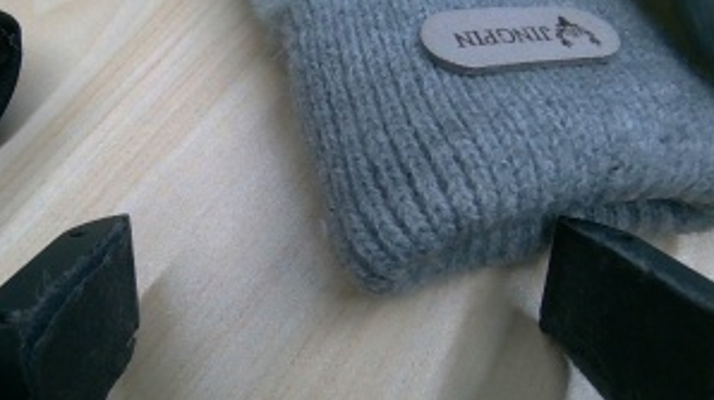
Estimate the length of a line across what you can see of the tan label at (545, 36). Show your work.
Real span ≈ 3.8 cm
Opposite edges: (425, 44), (614, 32)
Apparent span = √((614 - 425)² + (44 - 32)²) = 189 px
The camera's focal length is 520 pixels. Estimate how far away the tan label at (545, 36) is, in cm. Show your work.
Distance = focal length · real span / apparent span = 520 · 3.8 / 189 = 10.5 cm
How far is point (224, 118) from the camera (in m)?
0.128
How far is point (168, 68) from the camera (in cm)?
13.5
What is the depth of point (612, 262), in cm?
7.3
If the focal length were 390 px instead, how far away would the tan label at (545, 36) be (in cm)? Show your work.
Distance = focal length · real span / apparent span = 390 · 3.8 / 189 = 7.8 cm
